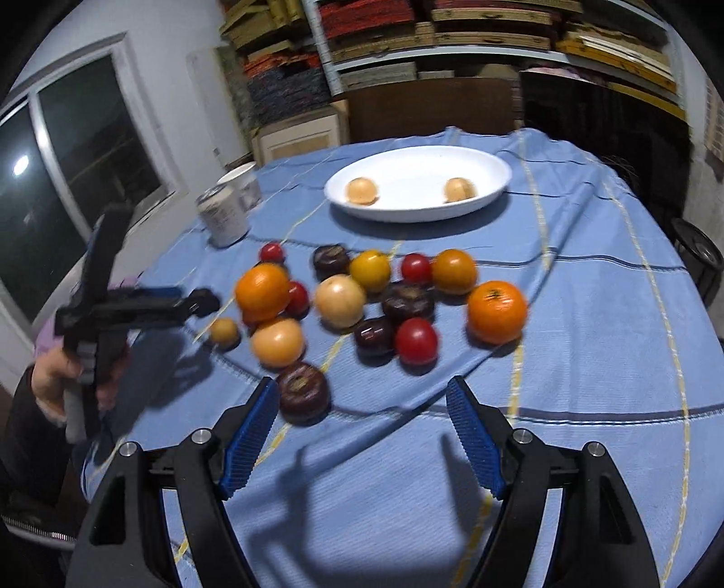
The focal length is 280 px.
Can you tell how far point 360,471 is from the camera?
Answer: 144 millimeters
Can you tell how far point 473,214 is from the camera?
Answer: 304 millimeters
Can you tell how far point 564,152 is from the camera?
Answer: 404 millimeters
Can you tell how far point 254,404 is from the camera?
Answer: 91 millimeters
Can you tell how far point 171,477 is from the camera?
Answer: 57 millimeters
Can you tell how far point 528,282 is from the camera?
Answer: 203 millimeters
